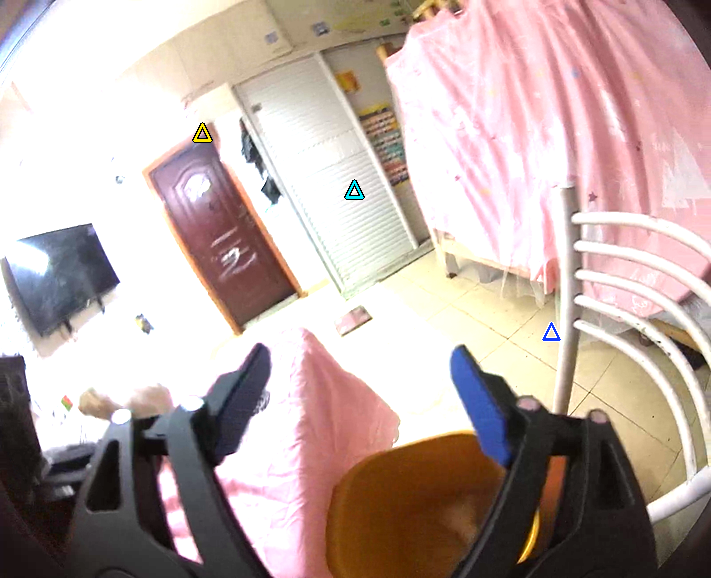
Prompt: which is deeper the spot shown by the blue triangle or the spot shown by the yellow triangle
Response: the spot shown by the yellow triangle

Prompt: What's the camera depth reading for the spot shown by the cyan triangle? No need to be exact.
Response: 2.1 metres

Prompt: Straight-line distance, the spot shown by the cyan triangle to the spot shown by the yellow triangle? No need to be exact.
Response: 1.7 metres

